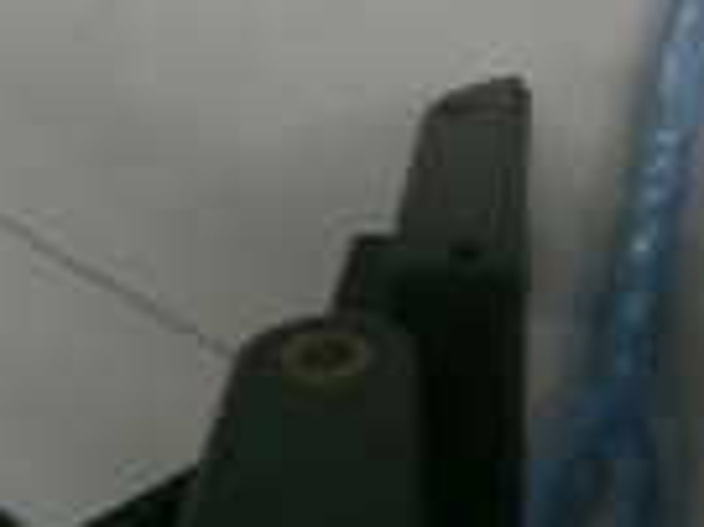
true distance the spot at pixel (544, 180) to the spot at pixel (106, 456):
5.1 cm
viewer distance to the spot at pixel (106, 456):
12.0 cm
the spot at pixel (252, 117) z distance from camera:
11.5 cm
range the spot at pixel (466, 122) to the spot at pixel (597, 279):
2.8 cm
